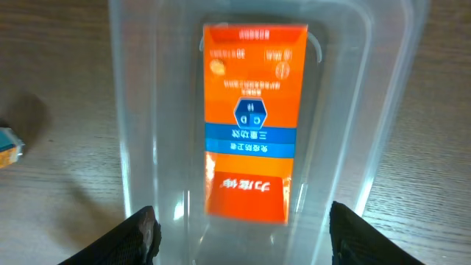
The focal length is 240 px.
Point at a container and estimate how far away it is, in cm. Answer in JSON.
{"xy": [365, 32], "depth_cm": 18.5}
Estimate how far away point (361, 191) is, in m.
0.23
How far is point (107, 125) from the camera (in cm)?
24.4
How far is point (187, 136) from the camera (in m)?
0.23
